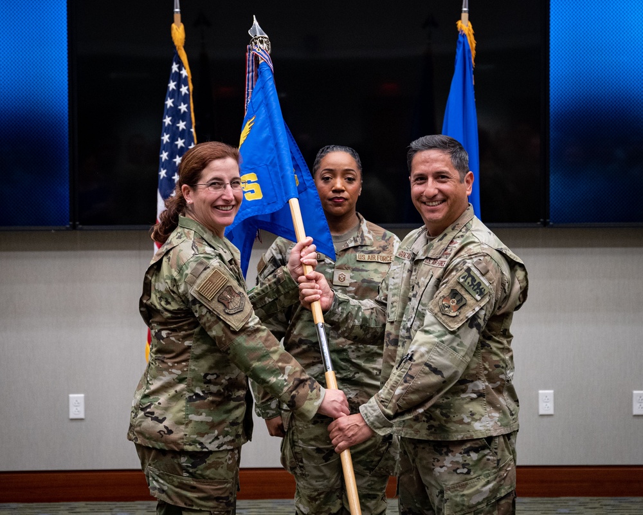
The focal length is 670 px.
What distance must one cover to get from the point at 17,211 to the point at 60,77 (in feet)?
2.47

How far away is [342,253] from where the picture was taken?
8.48 feet

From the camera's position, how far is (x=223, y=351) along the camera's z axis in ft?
6.21

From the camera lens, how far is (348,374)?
249 cm

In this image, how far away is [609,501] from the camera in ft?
12.0

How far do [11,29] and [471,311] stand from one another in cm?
301

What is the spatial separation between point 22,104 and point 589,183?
3.06 meters

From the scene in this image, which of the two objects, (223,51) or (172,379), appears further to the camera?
(223,51)

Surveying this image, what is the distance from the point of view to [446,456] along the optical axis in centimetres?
190

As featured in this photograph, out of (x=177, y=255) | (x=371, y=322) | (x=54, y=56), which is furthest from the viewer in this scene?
(x=54, y=56)

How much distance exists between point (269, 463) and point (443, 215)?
224 centimetres

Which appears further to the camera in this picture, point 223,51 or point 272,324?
point 223,51

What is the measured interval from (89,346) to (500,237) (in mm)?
2368

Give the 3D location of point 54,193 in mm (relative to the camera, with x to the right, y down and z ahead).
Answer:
(-1434, -344, 3627)

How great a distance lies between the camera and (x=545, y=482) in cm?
373

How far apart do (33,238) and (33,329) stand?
50cm

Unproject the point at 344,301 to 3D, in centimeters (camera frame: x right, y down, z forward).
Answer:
(8, 16, 238)

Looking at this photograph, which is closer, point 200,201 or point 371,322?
point 200,201

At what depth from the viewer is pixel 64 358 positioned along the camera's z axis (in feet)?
12.3

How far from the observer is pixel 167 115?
11.2ft

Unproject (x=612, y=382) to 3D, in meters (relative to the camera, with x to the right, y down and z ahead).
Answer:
(1.62, 0.70, 3.75)

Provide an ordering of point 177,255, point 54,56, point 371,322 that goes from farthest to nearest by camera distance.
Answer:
point 54,56
point 371,322
point 177,255

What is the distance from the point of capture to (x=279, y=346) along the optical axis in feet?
6.42
